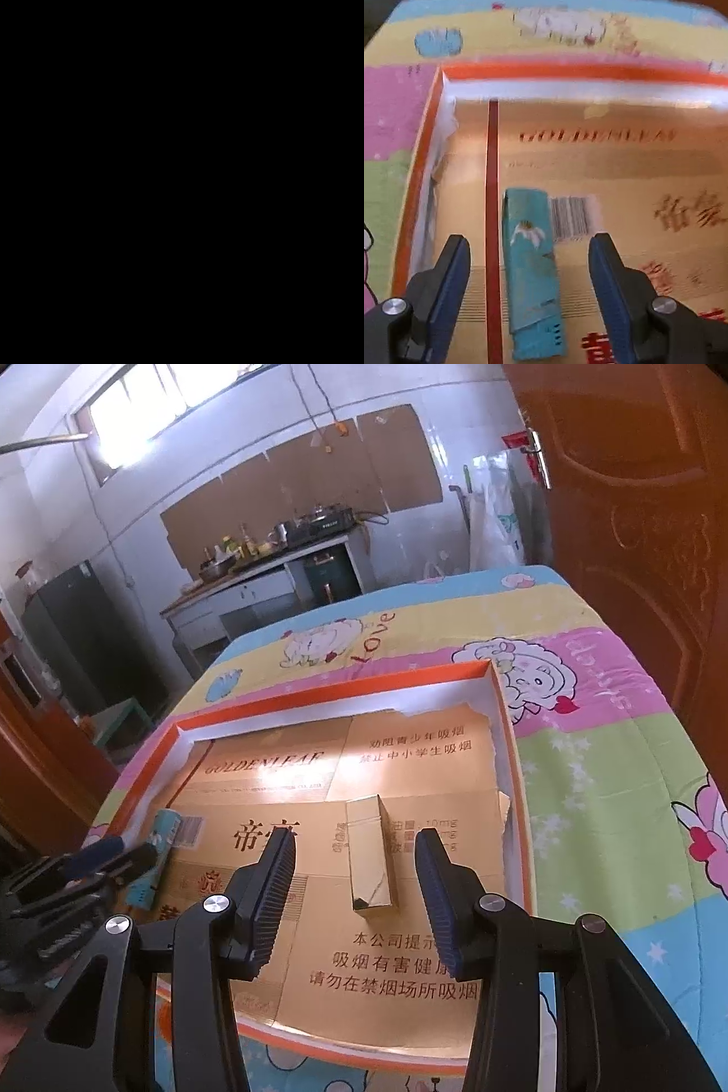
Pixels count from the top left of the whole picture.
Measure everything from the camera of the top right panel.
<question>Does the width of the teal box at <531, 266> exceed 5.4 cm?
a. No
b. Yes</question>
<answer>a</answer>
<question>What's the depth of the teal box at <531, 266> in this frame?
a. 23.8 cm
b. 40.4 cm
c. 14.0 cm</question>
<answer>c</answer>
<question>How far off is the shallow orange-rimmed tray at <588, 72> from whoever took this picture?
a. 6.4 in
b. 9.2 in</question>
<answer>b</answer>
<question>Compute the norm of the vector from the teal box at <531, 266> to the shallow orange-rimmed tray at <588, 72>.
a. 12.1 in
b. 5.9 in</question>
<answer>b</answer>
